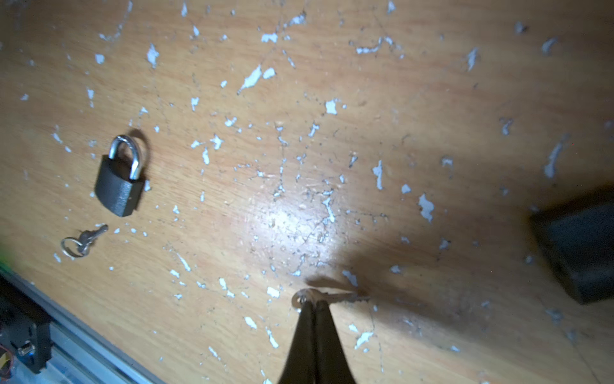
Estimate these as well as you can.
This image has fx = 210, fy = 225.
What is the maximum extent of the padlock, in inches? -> Tip to tip, the padlock measures about 2.0 inches.
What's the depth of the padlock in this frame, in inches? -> The distance from the camera to the padlock is 5.6 inches.
